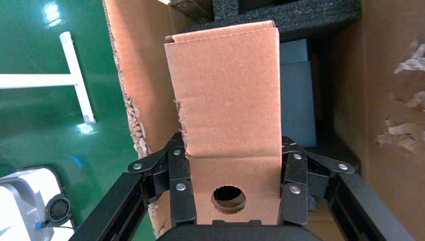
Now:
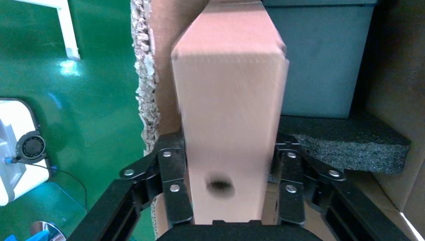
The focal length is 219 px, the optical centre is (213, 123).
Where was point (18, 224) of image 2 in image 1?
out of view
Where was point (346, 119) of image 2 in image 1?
[316, 147]
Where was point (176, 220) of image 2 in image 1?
on the gripper
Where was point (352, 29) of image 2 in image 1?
[298, 80]
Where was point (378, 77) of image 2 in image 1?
[333, 109]
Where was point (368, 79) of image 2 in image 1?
[329, 111]
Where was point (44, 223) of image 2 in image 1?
out of view
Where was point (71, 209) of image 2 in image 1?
out of view
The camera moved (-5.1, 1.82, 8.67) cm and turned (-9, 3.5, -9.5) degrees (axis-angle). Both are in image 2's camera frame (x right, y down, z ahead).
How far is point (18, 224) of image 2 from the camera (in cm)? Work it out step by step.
In image 1: out of view, so can't triangulate
Depth by eye ≈ 72.2 cm
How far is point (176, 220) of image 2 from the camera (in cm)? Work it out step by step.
In image 1: it moves with the camera, so can't triangulate
Depth by eye ≈ 8.2 cm
